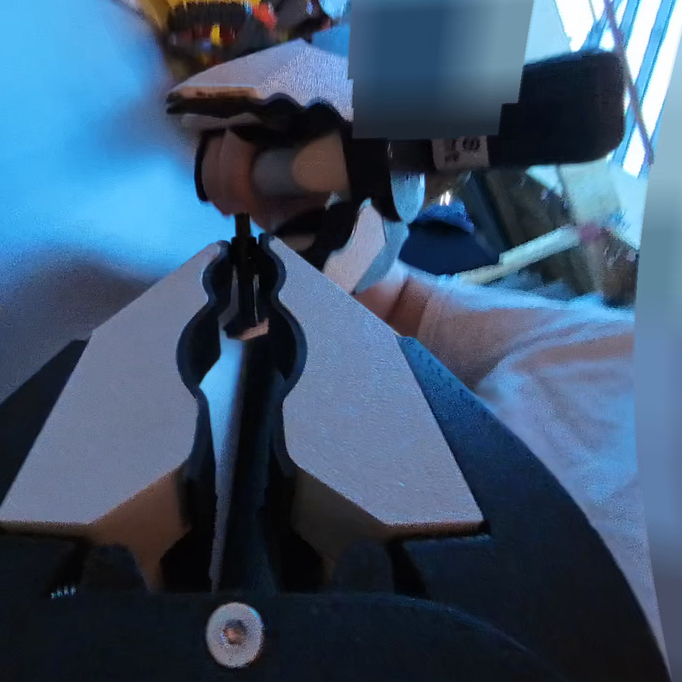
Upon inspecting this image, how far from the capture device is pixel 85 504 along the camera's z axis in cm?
6.4

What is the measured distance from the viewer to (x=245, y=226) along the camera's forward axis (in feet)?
0.443

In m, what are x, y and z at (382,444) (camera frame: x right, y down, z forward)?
(0.005, 0.015, 0.079)

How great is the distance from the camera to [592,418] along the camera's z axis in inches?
15.14

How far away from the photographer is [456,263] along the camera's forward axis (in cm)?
147.6

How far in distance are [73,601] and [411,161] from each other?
9.13 inches

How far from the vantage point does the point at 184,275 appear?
4.29 inches

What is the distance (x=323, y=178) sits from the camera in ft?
0.739

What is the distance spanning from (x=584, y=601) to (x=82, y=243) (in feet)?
0.697

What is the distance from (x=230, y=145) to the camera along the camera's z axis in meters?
0.231

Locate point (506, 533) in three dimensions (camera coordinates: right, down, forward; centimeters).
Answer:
(2.0, 2.3, 7.1)

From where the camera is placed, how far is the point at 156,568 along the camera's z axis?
178 millimetres

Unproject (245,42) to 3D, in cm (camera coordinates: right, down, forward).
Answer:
(-9.4, -29.8, 45.3)

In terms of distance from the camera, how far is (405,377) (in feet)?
0.299

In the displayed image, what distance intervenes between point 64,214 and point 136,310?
14.1cm

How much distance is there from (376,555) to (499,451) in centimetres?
2.7
